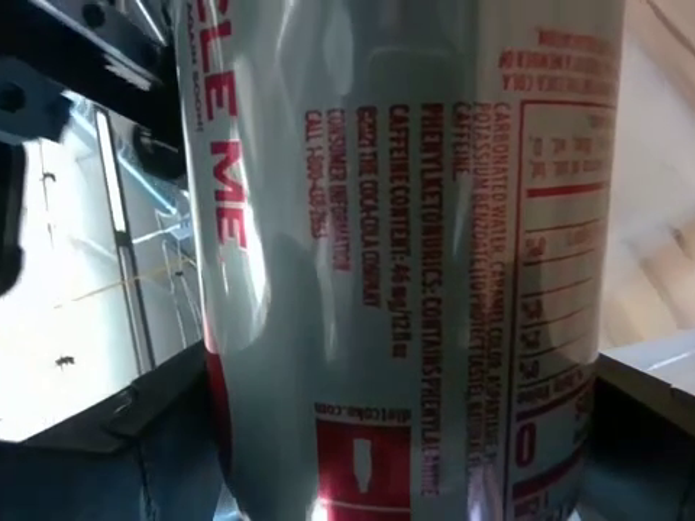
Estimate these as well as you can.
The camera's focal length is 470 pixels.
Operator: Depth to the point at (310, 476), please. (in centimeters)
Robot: approximately 6.8 cm
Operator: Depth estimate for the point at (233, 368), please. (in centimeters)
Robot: approximately 7.3 cm
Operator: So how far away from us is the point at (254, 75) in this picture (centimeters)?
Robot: approximately 6.1 cm
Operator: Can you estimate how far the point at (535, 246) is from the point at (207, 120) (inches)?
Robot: approximately 1.9 in
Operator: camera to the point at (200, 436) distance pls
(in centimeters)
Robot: approximately 7.7 cm
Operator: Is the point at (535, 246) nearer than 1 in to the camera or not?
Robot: no
